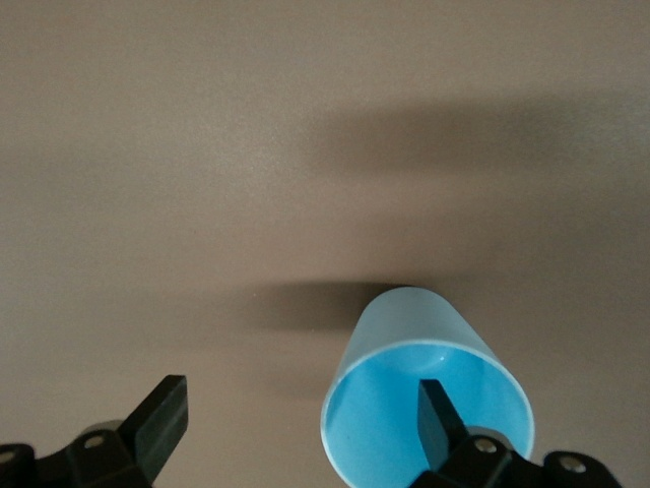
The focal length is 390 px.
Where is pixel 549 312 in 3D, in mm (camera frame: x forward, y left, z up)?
(211, -120, -35)

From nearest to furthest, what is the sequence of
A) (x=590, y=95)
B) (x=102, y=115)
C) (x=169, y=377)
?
(x=169, y=377) < (x=590, y=95) < (x=102, y=115)

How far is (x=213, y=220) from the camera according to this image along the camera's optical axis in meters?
0.22

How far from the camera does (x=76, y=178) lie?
0.737ft

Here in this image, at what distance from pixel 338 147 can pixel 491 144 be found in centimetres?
7.6

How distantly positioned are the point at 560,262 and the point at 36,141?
296 mm

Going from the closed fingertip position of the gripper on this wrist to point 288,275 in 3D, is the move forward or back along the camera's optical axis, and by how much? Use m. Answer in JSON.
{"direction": "forward", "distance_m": 0.059}

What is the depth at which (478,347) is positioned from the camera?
14.4 centimetres

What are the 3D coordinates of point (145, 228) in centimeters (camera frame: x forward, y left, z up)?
(22.7, 10.6, 1.2)

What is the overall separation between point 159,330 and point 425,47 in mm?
218

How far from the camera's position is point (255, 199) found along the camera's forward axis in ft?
0.70

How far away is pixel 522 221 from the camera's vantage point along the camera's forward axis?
7.92 inches

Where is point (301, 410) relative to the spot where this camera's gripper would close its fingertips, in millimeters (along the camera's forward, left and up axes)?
(80, 7, -39)

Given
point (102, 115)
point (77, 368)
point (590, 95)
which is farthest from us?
point (77, 368)

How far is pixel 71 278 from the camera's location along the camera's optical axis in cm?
24.1

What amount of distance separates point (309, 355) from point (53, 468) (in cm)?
14.6

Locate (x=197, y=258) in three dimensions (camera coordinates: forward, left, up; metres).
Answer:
(0.228, 0.076, -0.006)

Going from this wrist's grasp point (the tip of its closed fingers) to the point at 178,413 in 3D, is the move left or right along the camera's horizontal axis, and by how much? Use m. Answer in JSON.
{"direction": "left", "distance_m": 0.044}

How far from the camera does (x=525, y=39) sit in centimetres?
18.1

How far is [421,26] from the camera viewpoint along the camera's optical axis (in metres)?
0.18

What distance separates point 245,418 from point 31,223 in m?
0.18

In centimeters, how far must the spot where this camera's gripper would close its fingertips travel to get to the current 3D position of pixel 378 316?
4.9

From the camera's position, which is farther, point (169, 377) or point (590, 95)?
point (590, 95)

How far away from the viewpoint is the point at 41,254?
0.786ft

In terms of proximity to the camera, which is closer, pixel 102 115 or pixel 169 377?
pixel 169 377

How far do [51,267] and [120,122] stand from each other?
103 millimetres

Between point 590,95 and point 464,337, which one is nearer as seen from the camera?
point 464,337
